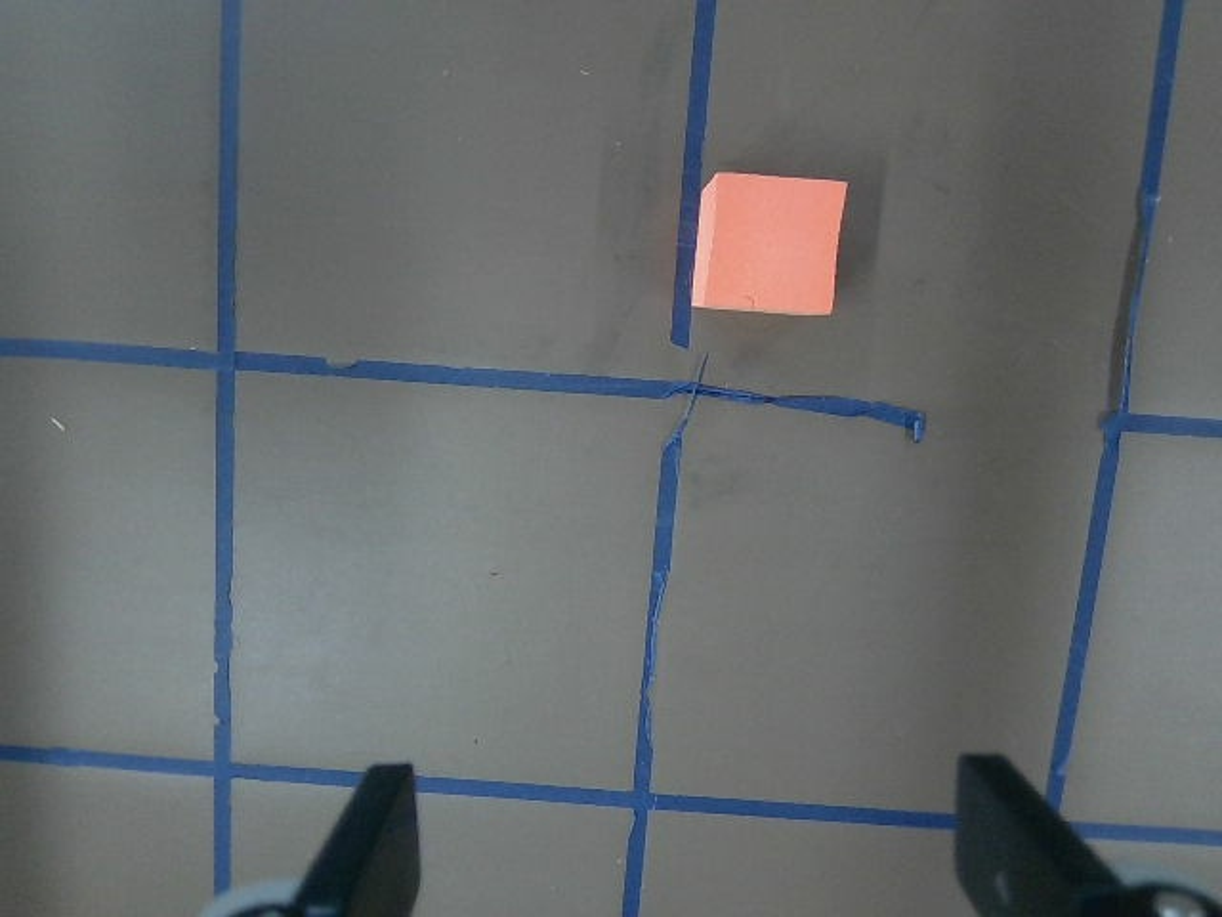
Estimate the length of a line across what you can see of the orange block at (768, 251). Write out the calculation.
Actual size ~ 6.1 cm
Edge pixels: (764, 312), (774, 177)
Apparent size = sqrt((774 - 764)**2 + (312 - 177)**2) = 135 px
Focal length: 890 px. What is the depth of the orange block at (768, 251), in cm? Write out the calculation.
Depth = focal length * actual size / apparent size = 890 * 6.1 / 135 = 40.2 cm
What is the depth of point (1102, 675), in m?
0.500
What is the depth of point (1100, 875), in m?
0.111
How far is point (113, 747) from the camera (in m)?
0.516
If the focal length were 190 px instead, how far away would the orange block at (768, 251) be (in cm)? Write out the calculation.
Depth = focal length * actual size / apparent size = 190 * 6.1 / 135 = 8.6 cm
